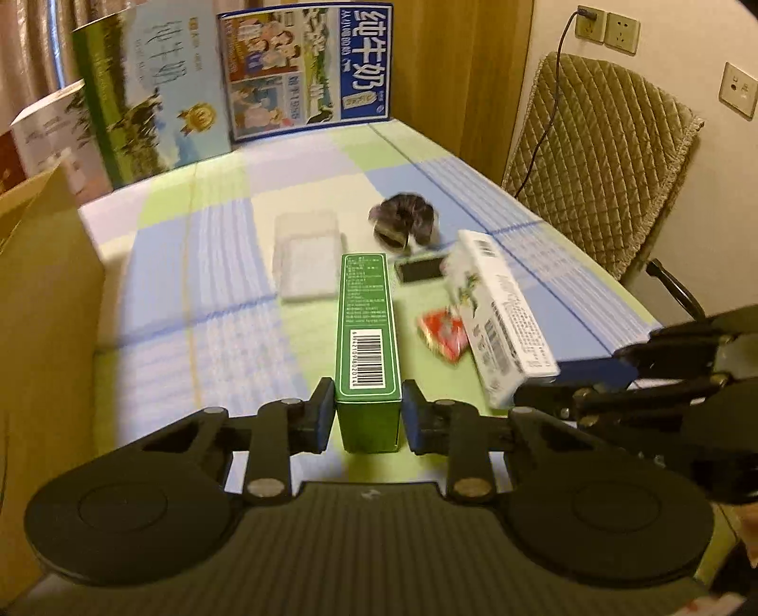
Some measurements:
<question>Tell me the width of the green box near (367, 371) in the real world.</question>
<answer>3 centimetres</answer>
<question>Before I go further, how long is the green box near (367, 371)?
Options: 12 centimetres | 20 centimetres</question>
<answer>12 centimetres</answer>
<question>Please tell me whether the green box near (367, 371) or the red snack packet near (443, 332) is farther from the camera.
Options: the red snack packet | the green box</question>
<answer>the red snack packet</answer>
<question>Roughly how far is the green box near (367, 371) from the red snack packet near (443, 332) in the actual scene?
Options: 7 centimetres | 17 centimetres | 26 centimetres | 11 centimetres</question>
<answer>11 centimetres</answer>
